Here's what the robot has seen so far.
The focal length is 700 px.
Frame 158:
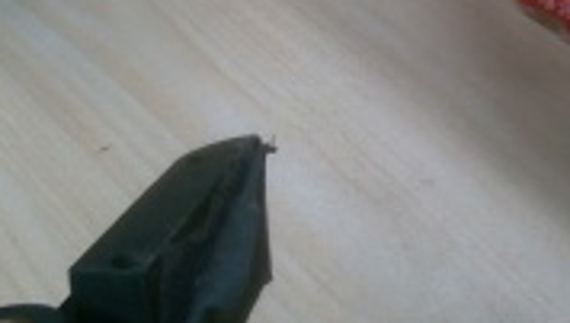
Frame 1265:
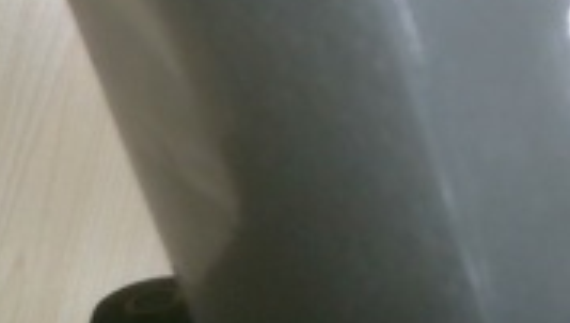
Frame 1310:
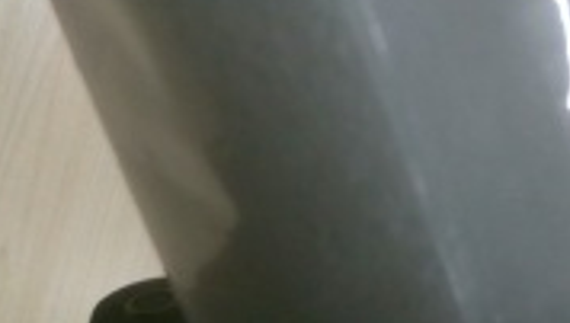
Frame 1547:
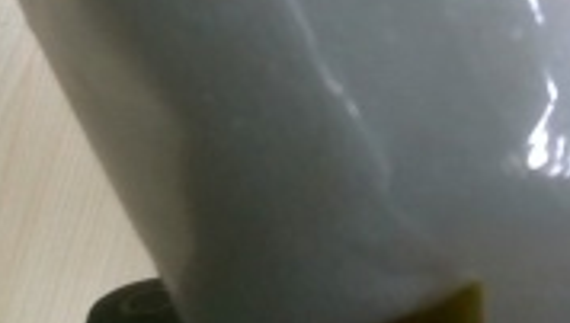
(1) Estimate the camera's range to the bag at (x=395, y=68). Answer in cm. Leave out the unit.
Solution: 6
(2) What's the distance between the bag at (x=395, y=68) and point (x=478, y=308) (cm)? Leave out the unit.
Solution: 2
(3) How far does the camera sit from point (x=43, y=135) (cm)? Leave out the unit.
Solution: 36
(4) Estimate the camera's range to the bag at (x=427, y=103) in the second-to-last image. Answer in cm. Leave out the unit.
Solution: 6
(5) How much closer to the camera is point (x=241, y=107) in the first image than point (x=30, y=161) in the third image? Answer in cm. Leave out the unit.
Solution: 14
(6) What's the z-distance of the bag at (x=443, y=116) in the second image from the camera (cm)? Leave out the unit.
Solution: 6
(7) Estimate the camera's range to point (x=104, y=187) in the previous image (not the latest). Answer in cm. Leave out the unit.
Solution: 40
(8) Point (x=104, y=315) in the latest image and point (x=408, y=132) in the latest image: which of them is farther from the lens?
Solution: point (x=104, y=315) in the latest image
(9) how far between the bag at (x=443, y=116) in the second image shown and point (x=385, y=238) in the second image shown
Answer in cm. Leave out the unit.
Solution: 1
